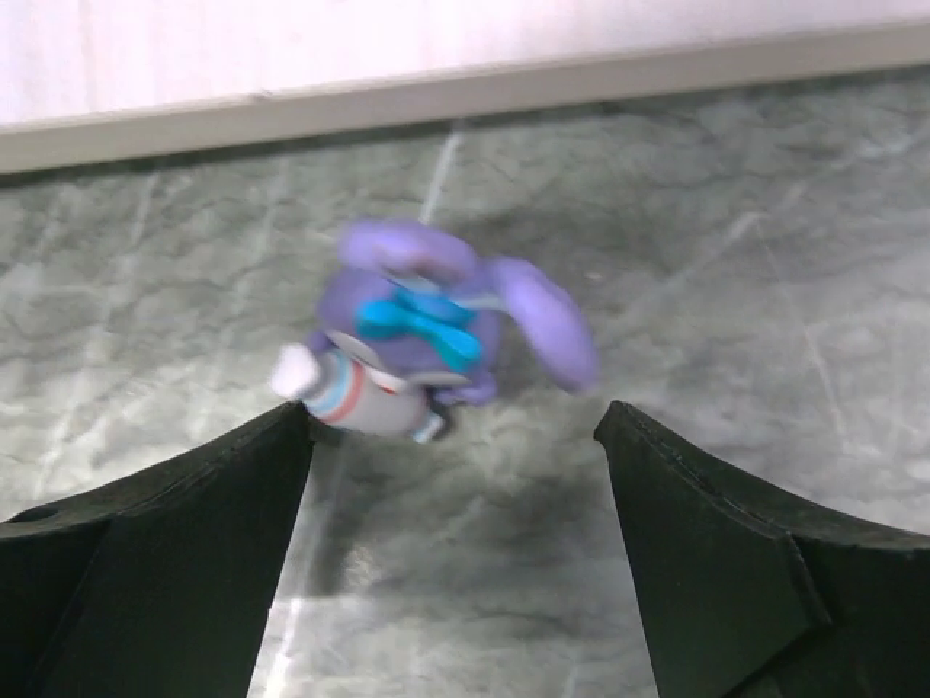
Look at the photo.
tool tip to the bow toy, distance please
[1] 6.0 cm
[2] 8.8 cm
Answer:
1
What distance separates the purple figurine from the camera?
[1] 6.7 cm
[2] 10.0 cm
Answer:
2
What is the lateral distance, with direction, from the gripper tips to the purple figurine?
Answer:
Left by 0.7 cm
